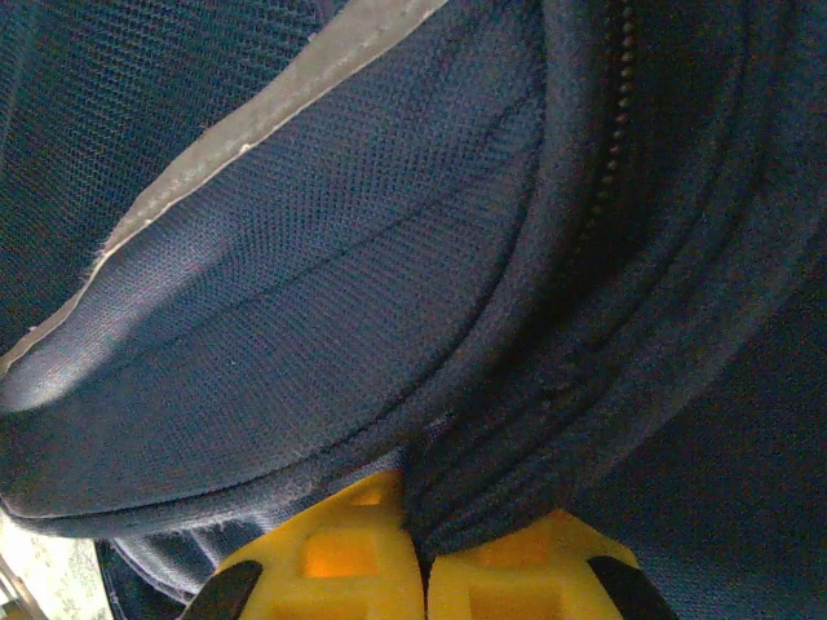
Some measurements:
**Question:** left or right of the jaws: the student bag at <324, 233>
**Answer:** left

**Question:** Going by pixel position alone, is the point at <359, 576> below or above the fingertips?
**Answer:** below

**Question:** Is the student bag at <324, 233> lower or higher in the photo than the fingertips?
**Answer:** higher

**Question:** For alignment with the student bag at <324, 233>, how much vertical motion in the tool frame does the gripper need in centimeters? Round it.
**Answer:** 5 centimetres up

